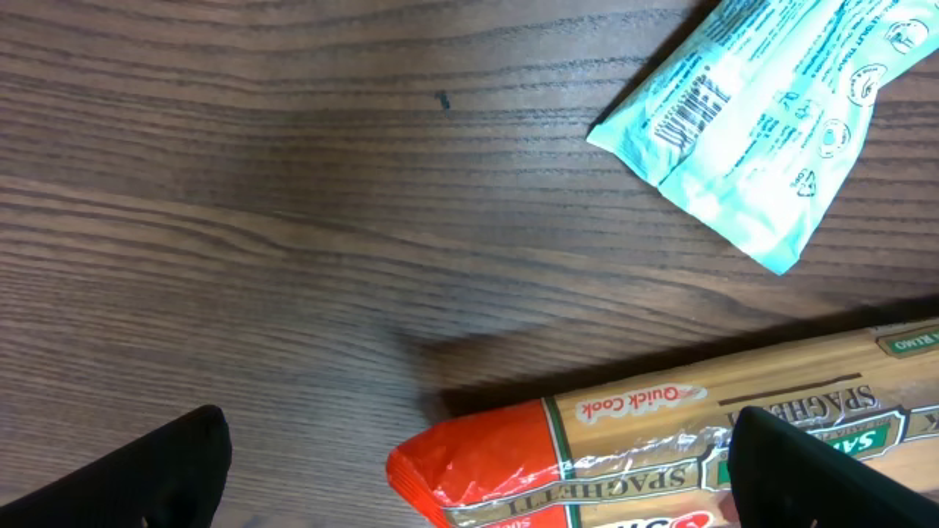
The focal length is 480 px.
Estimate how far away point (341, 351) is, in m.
0.216
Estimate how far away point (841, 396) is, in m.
0.181
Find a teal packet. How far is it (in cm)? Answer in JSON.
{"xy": [763, 118], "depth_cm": 15.8}
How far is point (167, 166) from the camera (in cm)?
19.0
